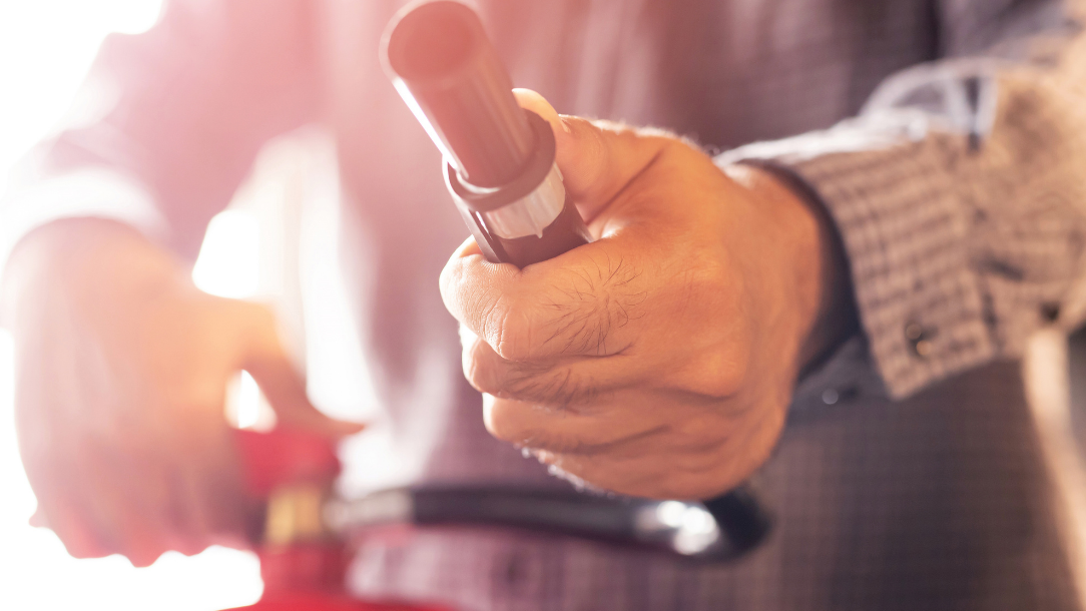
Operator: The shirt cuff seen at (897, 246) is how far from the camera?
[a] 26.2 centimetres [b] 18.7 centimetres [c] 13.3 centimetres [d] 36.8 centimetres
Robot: d
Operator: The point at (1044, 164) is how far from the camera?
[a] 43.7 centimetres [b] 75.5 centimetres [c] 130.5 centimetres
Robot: a
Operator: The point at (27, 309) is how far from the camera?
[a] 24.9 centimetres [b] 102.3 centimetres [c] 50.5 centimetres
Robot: c
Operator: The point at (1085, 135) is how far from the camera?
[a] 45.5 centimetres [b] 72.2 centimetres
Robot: a
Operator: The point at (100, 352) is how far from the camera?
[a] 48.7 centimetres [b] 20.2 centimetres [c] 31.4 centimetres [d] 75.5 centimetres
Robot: a
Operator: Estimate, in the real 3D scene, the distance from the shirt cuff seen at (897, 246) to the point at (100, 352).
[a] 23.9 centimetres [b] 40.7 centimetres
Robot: b
